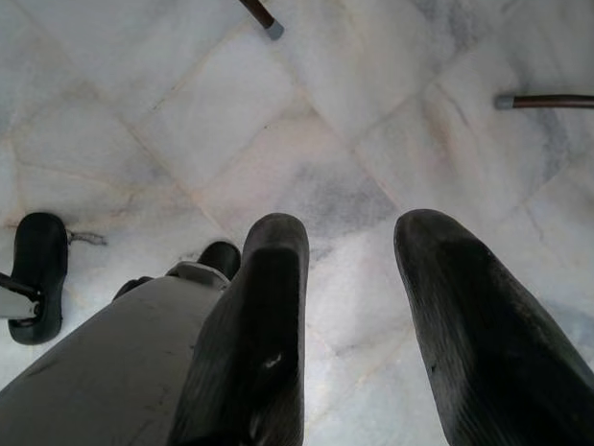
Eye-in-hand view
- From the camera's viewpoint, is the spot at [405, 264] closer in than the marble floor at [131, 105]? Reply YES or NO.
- YES
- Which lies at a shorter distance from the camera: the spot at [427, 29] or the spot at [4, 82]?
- The spot at [4, 82]
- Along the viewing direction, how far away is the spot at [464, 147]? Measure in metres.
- 0.679 metres
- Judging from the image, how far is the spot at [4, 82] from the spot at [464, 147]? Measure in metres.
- 0.742 metres
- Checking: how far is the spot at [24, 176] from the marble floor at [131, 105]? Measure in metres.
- 0.194 metres
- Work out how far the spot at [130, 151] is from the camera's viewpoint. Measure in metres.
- 0.600 metres
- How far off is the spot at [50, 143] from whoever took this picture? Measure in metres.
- 0.584 metres
